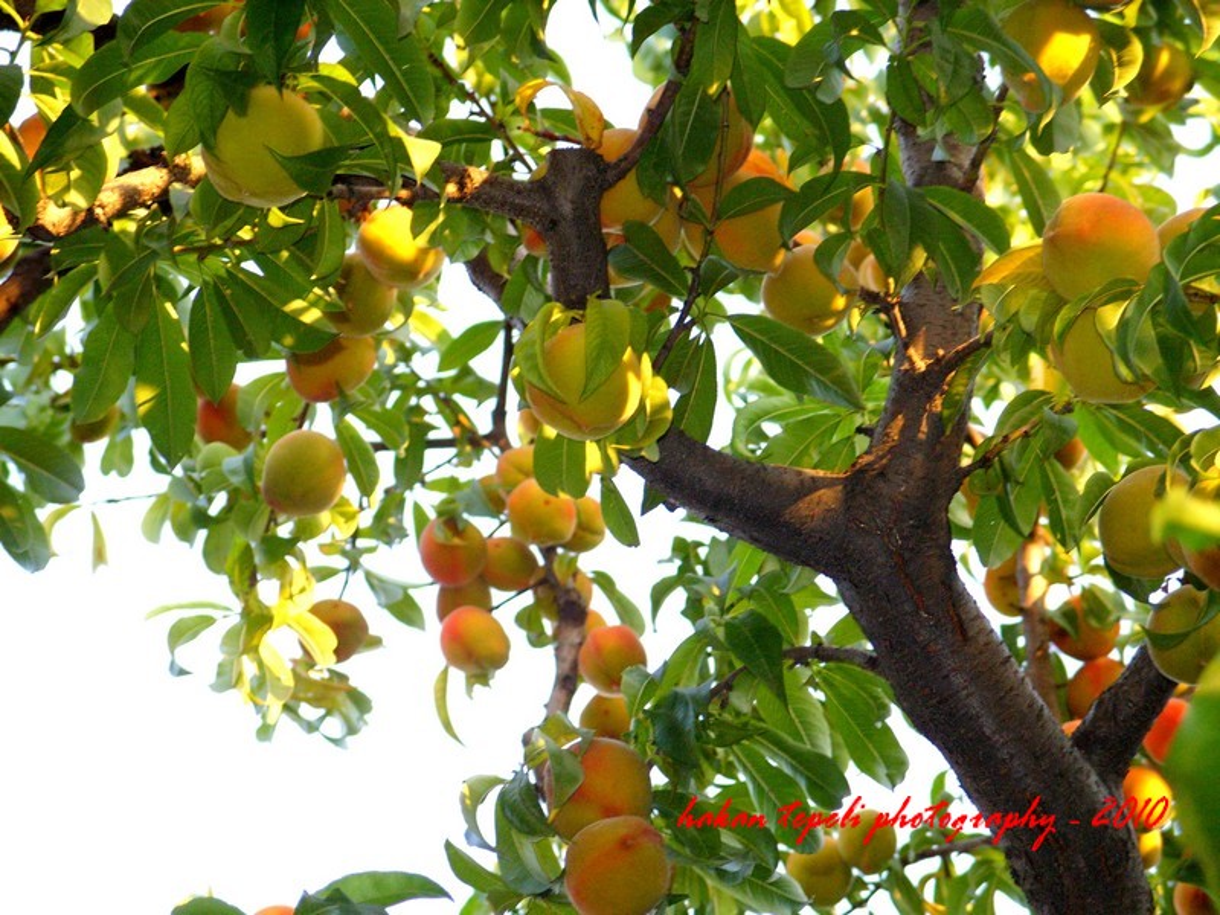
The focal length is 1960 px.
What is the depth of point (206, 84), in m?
1.10
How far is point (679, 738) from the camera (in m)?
1.27
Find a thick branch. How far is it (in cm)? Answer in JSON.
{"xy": [1123, 717], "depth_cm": 129.2}
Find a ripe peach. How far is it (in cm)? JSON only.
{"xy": [256, 144], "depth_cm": 112.3}
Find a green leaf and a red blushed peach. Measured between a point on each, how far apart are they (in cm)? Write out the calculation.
Green leaf: at (165, 385), depth ≈ 135.3 cm
Red blushed peach: at (601, 787), depth ≈ 128.6 cm
Gap in the image plane ≈ 40.3 cm
Depth gap = 135.3 - 128.6 = 6.7 cm
Distance = √(gap in the image plane² + depth gap²) = √(40.3² + 6.7²) = 40.9 cm
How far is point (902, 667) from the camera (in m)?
1.27
